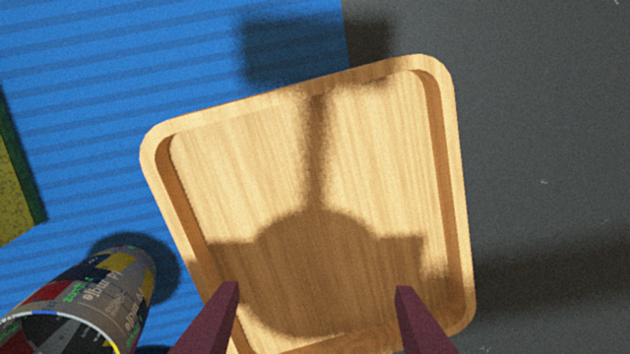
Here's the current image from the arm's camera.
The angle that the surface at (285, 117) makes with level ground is 0°.
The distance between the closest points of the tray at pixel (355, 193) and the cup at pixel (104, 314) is 2.0 centimetres.
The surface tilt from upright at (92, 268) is 8°.
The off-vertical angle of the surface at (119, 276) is 8°.
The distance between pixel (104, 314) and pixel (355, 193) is 12.2 centimetres.
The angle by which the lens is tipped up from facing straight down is 19°.
